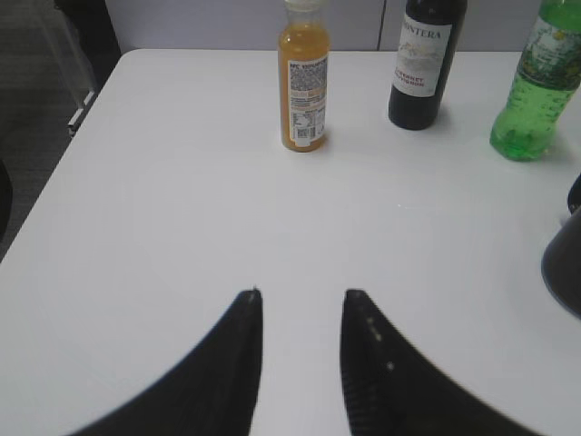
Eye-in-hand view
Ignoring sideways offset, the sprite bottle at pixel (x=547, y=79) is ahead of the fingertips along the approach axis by 32.2 cm.
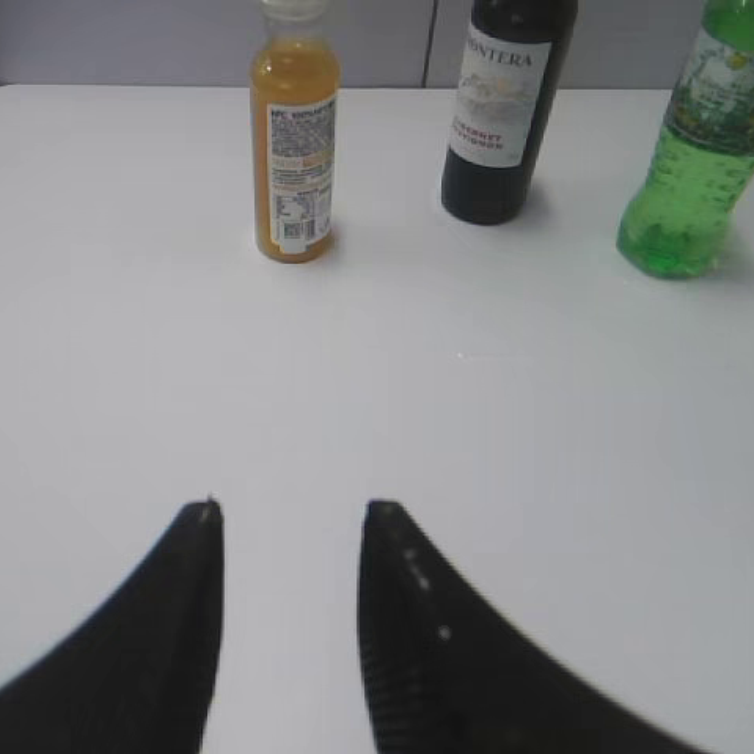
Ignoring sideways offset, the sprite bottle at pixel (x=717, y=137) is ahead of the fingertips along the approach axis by 32.2 cm.
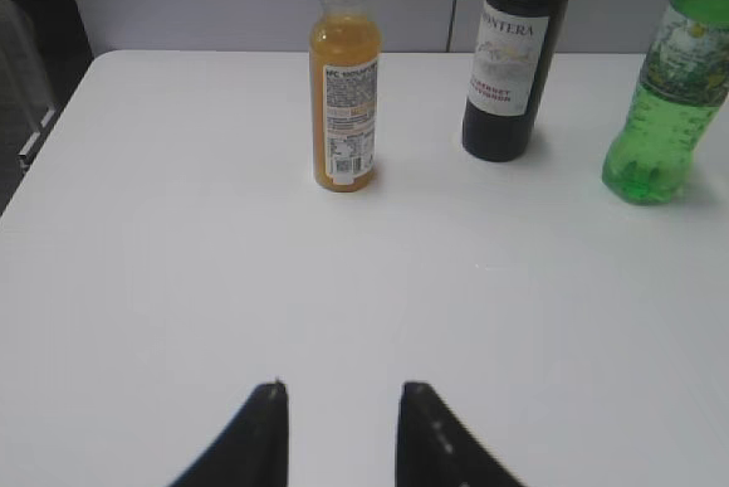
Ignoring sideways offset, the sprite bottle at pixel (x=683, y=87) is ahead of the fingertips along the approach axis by 32.2 cm.
